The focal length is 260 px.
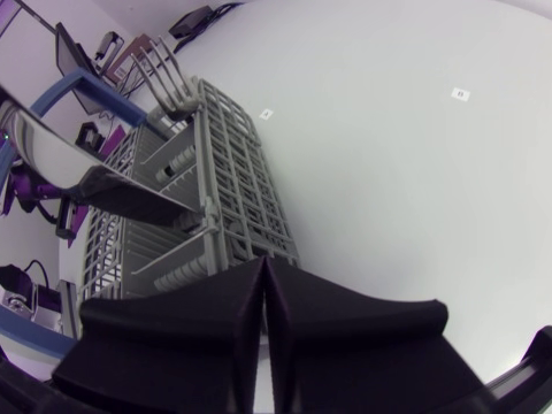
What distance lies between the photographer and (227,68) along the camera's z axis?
1.494 ft

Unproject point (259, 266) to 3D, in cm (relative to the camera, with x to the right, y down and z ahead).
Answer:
(-0.6, 2.0, 8.7)

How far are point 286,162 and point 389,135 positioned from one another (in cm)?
10.8

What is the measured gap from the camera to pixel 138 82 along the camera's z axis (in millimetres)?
866

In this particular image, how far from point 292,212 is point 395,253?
101 mm

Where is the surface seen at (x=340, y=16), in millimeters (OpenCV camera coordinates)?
(113, -319, 347)

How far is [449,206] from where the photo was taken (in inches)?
6.66

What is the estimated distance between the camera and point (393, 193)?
198mm

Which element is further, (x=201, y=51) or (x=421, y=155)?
(x=201, y=51)

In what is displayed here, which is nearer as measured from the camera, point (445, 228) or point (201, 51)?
point (445, 228)

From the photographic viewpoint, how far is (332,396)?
0.106 feet

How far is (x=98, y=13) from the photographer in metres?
1.529

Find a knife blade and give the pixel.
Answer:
(66, 155)

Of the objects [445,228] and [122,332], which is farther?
[445,228]

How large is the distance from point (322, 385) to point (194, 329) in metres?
0.023

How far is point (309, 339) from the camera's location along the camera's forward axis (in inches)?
1.53

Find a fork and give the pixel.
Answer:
(169,75)

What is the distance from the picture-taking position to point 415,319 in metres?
0.038

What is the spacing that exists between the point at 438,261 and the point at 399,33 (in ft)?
0.962
